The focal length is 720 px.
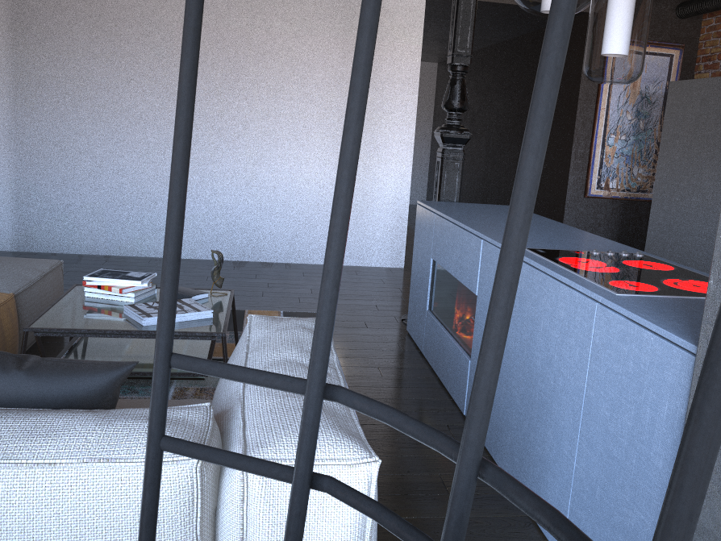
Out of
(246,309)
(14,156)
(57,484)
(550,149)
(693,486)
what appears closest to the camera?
(693,486)

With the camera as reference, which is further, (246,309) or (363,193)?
(363,193)

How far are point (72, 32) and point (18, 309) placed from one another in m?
3.25

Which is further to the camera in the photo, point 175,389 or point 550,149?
point 550,149

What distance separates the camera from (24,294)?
3.63m

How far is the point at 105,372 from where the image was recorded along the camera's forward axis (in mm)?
1594

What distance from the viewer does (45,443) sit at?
1.31m

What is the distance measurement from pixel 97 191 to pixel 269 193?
145cm

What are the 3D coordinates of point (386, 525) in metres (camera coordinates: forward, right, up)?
(0.42, 0.02, -0.15)

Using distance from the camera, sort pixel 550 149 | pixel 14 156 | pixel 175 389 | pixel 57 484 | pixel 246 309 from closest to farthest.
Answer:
pixel 57 484, pixel 175 389, pixel 246 309, pixel 14 156, pixel 550 149

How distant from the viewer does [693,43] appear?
6.57 m

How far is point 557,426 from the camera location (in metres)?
2.21

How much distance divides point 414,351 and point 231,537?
2.85 metres

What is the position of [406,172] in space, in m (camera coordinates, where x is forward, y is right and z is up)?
(6.48, 0.41, 0.89)

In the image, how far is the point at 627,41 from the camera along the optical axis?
228 centimetres

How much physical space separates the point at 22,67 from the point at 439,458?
16.3 feet

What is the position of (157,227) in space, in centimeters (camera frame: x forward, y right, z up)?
(630, -177, 37)

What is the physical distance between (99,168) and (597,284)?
5.05 metres

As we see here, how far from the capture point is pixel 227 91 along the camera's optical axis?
6.14 metres

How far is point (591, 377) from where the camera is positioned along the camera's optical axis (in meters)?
2.00

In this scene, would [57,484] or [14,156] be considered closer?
[57,484]

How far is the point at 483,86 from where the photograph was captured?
947 centimetres

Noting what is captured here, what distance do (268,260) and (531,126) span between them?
622 cm
